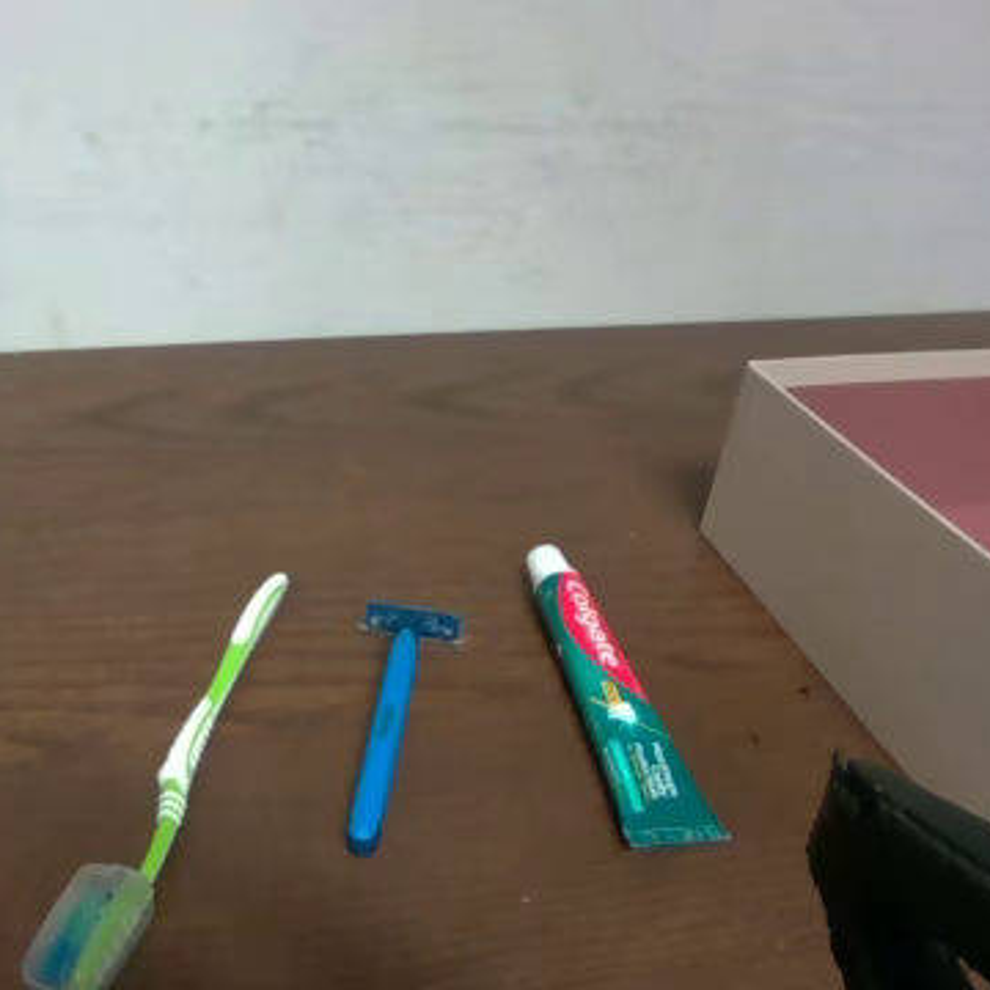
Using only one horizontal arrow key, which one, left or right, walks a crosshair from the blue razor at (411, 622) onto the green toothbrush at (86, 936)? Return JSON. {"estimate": "left"}
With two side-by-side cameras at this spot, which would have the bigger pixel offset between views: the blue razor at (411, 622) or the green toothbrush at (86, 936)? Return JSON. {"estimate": "the green toothbrush"}
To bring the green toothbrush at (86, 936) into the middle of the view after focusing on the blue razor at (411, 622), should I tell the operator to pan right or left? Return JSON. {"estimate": "left"}
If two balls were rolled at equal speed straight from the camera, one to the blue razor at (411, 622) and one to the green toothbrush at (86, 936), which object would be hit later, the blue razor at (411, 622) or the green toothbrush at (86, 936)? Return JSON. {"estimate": "the blue razor"}
